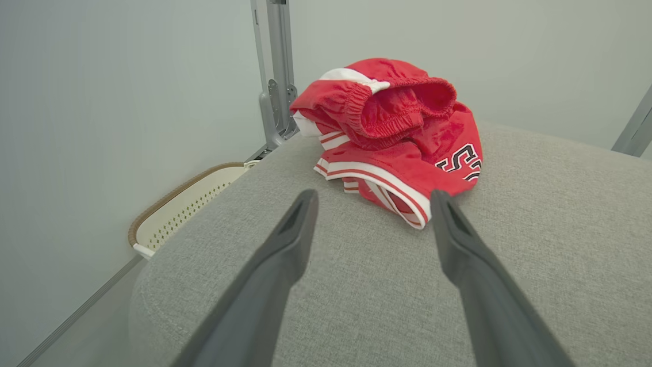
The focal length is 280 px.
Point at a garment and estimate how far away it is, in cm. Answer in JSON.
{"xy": [391, 123], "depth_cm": 26.3}
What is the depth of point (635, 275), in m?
0.237
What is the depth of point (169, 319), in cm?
21.7
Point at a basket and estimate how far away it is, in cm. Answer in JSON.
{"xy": [154, 227], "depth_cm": 55.1}
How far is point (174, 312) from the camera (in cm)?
21.9
